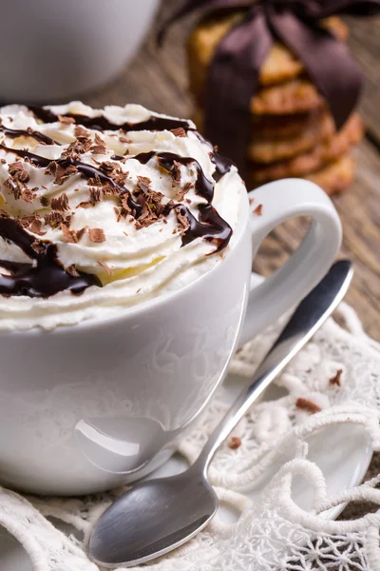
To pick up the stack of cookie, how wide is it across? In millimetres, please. 69 mm
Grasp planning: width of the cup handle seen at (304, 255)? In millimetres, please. 24 mm
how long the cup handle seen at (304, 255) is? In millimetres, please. 52 mm
